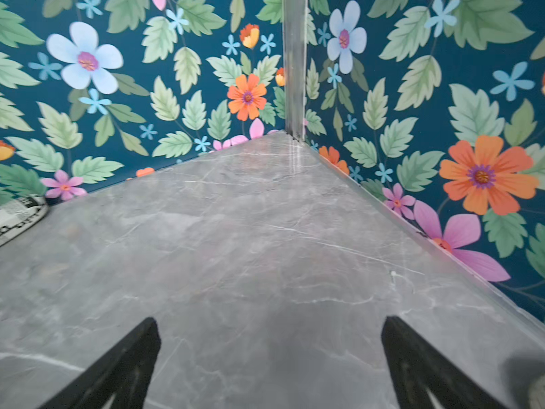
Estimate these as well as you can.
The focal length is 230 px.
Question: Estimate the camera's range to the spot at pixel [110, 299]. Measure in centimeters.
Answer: About 25.6 centimeters.

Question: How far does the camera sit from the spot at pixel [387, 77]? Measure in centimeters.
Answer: About 31.9 centimeters.

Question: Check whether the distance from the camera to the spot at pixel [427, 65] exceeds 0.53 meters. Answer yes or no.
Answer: No.

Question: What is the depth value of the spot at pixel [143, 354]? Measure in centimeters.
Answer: About 8.9 centimeters.

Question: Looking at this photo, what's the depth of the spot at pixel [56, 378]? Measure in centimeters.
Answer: About 20.5 centimeters.

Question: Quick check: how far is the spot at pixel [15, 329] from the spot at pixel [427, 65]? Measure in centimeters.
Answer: About 53.2 centimeters.

